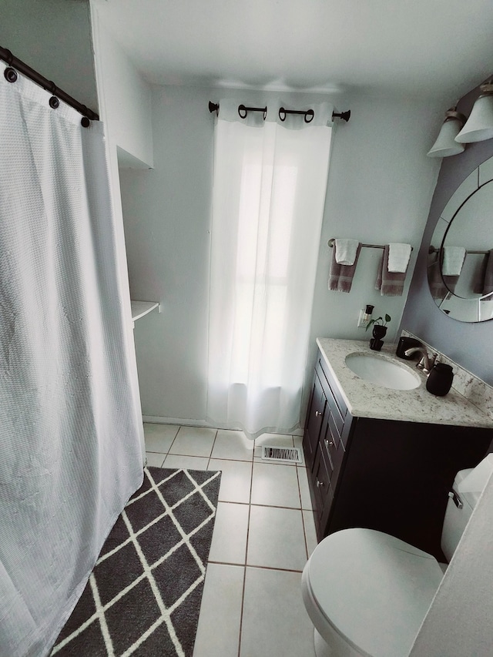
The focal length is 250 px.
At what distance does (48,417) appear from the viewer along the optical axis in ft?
3.10

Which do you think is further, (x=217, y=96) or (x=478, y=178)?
(x=217, y=96)

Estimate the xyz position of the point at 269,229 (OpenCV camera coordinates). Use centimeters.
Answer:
(15, -64, 164)

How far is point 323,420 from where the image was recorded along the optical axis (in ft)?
4.99

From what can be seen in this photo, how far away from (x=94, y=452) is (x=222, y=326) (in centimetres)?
105

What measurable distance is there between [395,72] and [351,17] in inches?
17.7

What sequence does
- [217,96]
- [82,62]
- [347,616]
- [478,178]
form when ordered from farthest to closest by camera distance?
[217,96] → [478,178] → [82,62] → [347,616]

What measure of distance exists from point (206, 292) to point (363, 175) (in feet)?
4.21

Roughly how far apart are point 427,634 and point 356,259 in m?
1.64

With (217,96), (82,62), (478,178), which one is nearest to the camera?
(82,62)

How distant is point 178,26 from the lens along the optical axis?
112cm

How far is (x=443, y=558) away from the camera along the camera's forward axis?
47.6 inches

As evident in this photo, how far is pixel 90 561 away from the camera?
3.90 feet

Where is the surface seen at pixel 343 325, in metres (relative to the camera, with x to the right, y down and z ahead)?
(0.72, -0.02, 1.88)

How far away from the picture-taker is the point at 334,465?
1.22 meters

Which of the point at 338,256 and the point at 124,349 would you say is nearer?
the point at 124,349

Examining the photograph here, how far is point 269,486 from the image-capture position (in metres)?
1.70

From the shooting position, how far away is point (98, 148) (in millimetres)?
1046

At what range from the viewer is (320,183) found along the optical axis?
1.58 metres

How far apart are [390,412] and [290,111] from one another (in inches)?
66.7

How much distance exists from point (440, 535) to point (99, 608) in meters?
1.55

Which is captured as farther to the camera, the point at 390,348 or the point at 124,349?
the point at 390,348

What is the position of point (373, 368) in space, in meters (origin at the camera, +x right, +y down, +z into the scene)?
(0.80, 0.25, 1.61)
